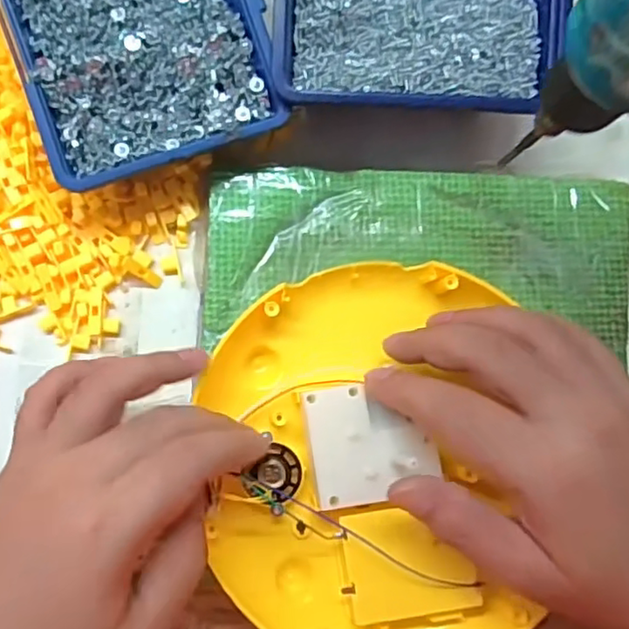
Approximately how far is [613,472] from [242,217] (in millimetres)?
201

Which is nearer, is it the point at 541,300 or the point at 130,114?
the point at 130,114

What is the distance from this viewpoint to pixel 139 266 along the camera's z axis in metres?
0.322

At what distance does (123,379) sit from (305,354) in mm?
101

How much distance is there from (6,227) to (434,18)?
24.1 cm

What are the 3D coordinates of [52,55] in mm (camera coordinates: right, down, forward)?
(-129, -128, 293)

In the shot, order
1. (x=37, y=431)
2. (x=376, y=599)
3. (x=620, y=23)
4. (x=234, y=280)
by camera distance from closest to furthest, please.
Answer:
(x=620, y=23) < (x=37, y=431) < (x=376, y=599) < (x=234, y=280)

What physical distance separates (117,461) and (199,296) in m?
0.121

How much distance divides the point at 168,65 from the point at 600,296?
0.828 ft

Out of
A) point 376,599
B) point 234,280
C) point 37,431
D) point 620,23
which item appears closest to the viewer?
point 620,23

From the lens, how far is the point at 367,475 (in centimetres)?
28.2

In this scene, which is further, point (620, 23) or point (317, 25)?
point (317, 25)

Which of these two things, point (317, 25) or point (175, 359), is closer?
point (175, 359)

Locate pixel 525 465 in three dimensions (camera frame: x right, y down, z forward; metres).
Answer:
(0.077, 0.055, 0.240)

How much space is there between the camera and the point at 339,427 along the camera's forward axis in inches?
11.25

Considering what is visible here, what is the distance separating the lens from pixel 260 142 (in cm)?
34.2

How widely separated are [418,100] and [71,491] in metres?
0.234

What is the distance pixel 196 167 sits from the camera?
1.093 feet

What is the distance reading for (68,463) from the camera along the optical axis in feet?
0.767

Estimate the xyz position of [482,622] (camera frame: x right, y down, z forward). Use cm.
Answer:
(7.4, 13.9, 29.3)

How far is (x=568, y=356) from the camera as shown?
261 mm

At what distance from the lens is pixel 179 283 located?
0.332 m

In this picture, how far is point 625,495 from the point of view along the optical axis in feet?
0.787
